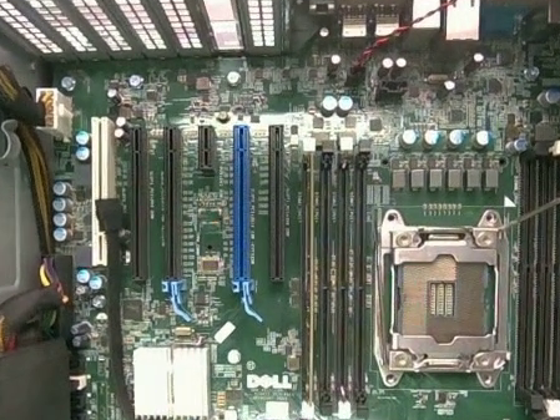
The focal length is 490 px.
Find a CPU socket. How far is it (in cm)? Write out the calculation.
Pixel: (442, 277)
Edges: (440, 371), (442, 226)
Span in pixels = √((442 - 440)² + (371 - 226)²) = 145 px
Actual span ≈ 8.3 cm
Depth = focal length × actual span / span in pixels = 490 × 8.3 / 145 = 28.0 cm
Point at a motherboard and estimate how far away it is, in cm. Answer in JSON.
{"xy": [336, 271], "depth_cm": 28.8}
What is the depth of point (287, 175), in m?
0.29
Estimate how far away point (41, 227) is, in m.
0.29
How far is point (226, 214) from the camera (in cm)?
29.3
